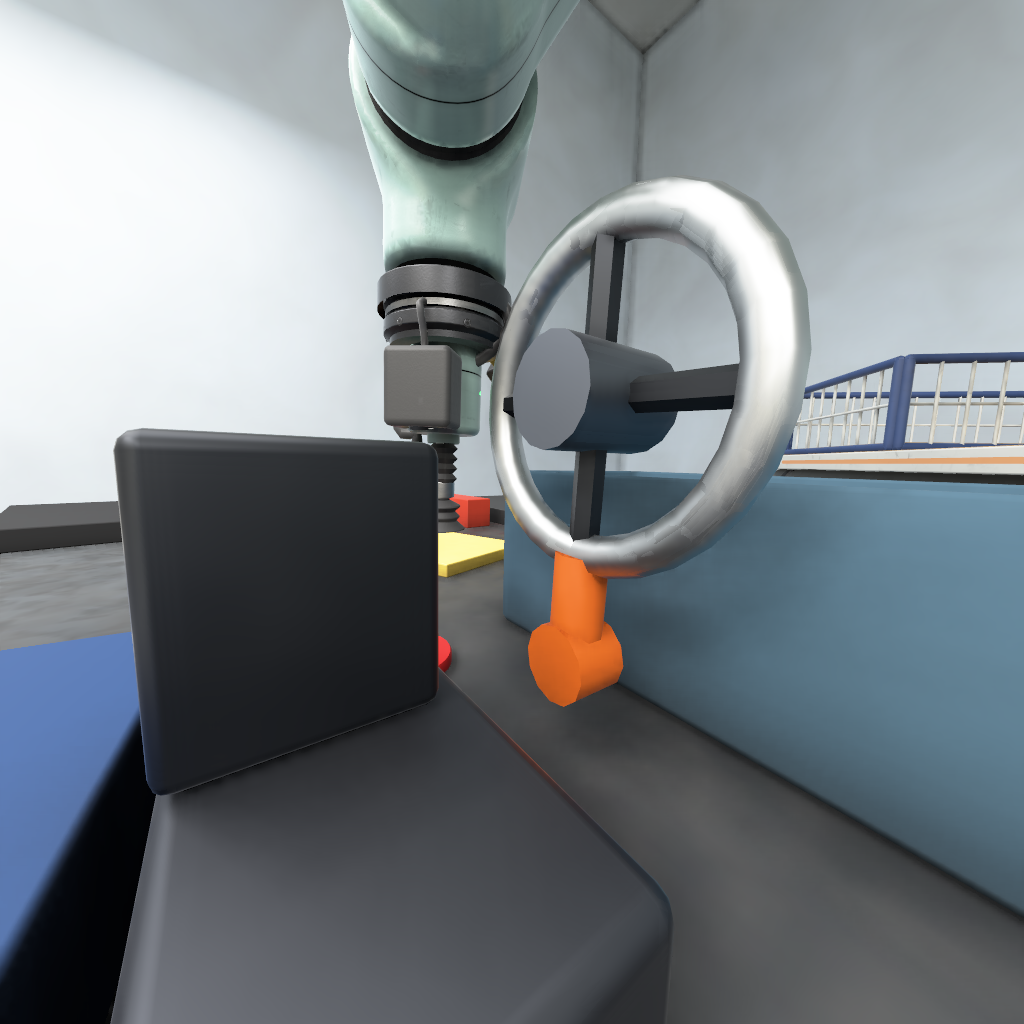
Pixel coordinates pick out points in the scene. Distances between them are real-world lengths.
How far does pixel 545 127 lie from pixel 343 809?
8.207ft

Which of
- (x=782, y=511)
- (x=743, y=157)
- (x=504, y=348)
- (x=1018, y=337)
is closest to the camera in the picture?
(x=782, y=511)

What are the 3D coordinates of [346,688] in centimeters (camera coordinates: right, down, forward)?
(-3.8, 4.1, 9.2)

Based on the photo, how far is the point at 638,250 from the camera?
2.186 metres

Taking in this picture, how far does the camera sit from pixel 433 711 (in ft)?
0.342

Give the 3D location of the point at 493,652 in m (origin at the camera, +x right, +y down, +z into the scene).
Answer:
(-0.011, 0.086, 0.243)

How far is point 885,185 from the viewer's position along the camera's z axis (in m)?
1.377

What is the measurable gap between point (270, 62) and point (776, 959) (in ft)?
6.610

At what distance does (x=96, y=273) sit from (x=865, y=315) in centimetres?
241.2

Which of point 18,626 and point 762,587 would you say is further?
point 18,626

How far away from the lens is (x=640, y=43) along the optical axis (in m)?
2.043

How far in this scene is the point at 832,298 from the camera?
1.512 metres

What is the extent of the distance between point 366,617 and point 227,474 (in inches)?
1.63

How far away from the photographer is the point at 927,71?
4.212 feet

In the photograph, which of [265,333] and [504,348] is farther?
[265,333]

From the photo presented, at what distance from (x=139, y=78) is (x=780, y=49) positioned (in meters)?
2.262

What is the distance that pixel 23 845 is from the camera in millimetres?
71

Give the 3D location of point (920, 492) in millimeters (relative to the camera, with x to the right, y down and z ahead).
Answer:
(117, -6, 113)

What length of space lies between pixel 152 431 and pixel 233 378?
1483 mm

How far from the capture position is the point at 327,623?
88mm

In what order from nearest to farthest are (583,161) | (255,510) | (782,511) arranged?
(255,510) < (782,511) < (583,161)

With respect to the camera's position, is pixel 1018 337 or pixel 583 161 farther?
pixel 583 161

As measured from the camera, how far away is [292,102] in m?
1.252
